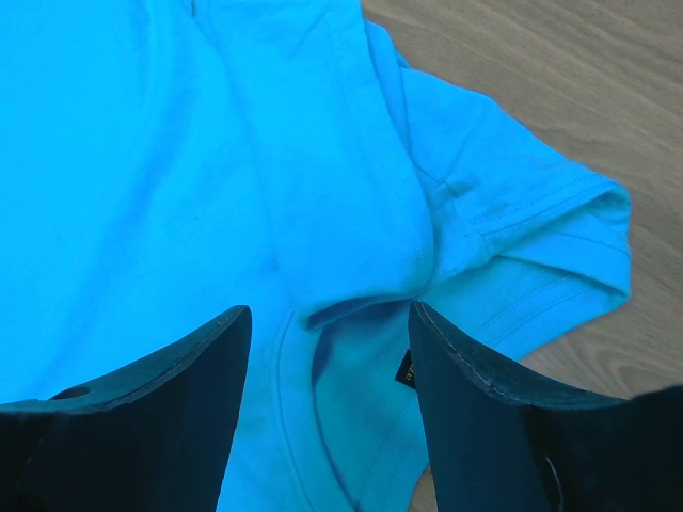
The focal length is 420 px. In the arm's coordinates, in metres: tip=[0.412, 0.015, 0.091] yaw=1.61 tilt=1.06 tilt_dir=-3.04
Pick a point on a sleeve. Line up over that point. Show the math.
Sleeve: at (555, 229)
Spot straight below the gripper: (343, 318)
Offset right in the image ≈ 0.099 m
Offset up in the image ≈ 0.039 m
Image right, in the arm's axes = (cos(yaw), sin(yaw)) = (cos(1.61), sin(1.61)) = (-0.039, 0.999)
Image up, in the arm's axes = (-sin(yaw), cos(yaw)) = (-0.999, -0.039)
Move = offset right × image right + offset up × image up = 0.099 × (-0.039, 0.999) + 0.039 × (-0.999, -0.039) = (-0.043, 0.097) m
Target = tip + move = (0.412, 0.015) + (-0.043, 0.097) = (0.369, 0.112) m
Length of the move = √((-0.043)² + 0.097²) = 0.106 m
Lined up before the move (within 0.02 m)? 0.106 ≥ 0.02, so no
